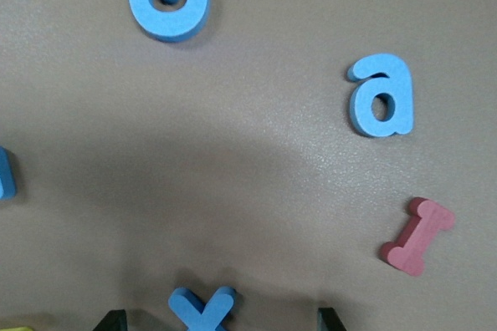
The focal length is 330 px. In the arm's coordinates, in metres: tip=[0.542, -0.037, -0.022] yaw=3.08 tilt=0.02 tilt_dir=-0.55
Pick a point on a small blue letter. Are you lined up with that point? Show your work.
Small blue letter: pixel (391, 87)
Where the gripper would land: (222, 314)
Offset right in the picture ≈ 0.072 m
Offset up in the picture ≈ 0.106 m
Picture right, in the arm's axes = (cos(yaw), sin(yaw)) = (cos(3.08), sin(3.08)) = (-0.998, 0.062)
Picture up, in the arm's axes = (-sin(yaw), cos(yaw)) = (-0.062, -0.998)
Move = offset right · picture right + offset up · picture up = 0.072 · (-0.998, 0.062) + 0.106 · (-0.062, -0.998) = (-0.078, -0.101) m
Goal = tip + move = (0.542, -0.037) + (-0.078, -0.101) = (0.464, -0.138) m
Length of the move = √((-0.078)² + (-0.101)²) = 0.128 m
Lined up (within 0.02 m)? 0.128 ≥ 0.02, so no
